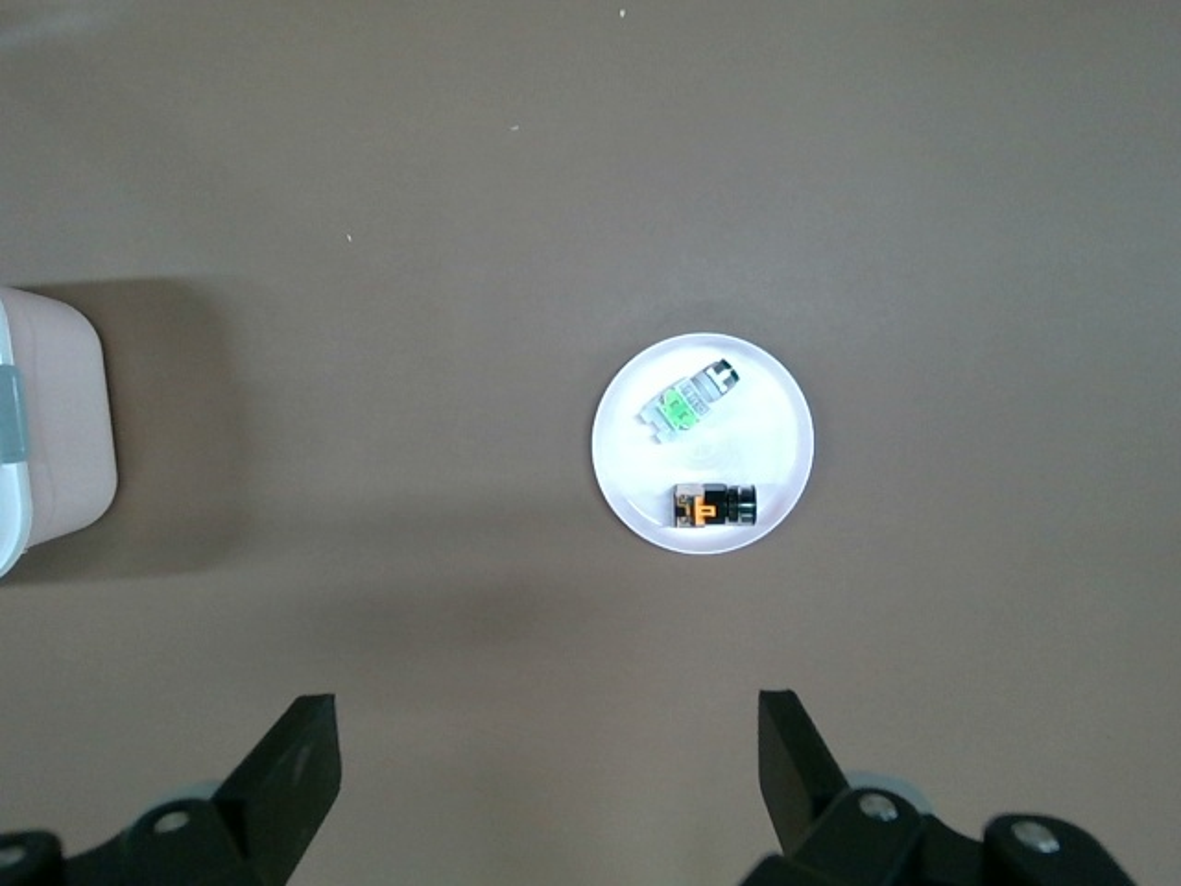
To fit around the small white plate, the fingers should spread 183 mm.
